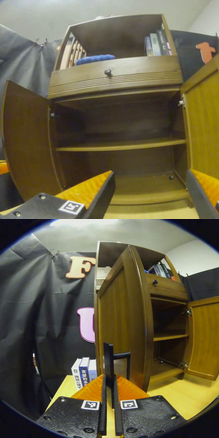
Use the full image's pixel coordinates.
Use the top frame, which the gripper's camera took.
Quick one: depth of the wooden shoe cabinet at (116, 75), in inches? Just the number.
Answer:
18.8
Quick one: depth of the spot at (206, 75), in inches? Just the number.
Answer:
9.7
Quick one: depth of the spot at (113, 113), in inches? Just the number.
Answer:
31.4
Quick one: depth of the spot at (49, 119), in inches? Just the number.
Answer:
20.3
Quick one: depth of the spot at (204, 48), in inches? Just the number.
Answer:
31.6
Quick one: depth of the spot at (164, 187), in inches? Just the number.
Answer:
20.5
